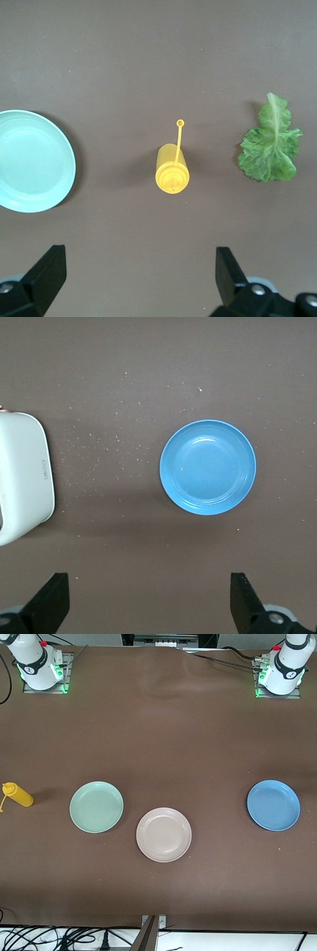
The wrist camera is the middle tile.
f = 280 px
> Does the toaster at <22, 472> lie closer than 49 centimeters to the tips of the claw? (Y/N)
Y.
